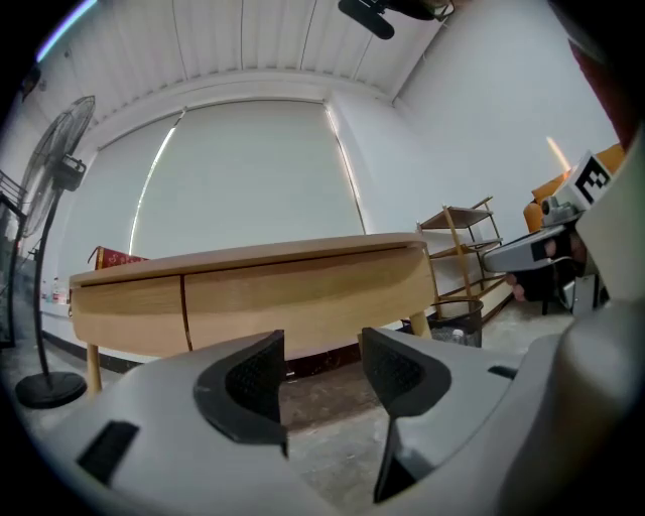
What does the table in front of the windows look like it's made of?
It looks like it's made of light-coloured wood.
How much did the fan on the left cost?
I can't tell its price from a photo.
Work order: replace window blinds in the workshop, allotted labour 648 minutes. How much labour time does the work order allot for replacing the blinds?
It allots 648 minutes.
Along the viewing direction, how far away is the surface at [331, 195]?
112.3 cm
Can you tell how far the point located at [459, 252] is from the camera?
67.1 cm
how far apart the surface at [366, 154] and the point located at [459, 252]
95.4 cm
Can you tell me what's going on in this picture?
It's a wide-angle view from a gripper with open black-padded jaws, facing a light wooden table in a white room with covered windows, a fan on a stand and a small tiered rack.
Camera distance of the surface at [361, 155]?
103.8 cm
